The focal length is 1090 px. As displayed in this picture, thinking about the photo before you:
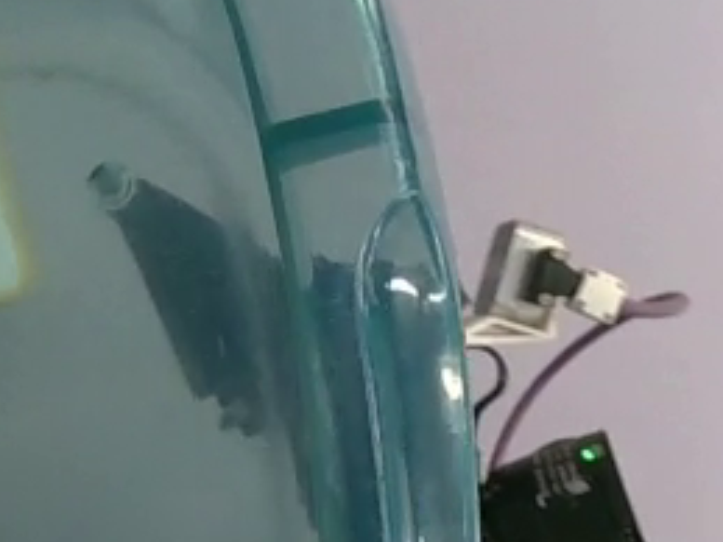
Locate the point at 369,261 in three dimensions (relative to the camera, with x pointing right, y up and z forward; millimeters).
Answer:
(1, 1, 121)

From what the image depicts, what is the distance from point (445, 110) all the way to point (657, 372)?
242 mm

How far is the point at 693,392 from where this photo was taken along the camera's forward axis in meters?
0.78

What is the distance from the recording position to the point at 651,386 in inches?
30.69

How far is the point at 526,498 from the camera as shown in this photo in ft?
1.37

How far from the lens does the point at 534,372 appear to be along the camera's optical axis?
0.78 meters

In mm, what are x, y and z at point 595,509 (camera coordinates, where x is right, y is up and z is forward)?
(92, -93, 412)

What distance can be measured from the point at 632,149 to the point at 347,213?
0.67 meters

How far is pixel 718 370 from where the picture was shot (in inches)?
30.38

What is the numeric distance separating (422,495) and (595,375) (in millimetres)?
688

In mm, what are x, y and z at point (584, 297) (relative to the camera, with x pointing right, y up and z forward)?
(91, -11, 440)

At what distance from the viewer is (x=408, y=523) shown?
11.7 centimetres

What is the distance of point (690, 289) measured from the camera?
76.7 cm

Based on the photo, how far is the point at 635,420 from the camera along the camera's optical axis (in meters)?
0.78

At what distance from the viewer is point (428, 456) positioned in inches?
4.69
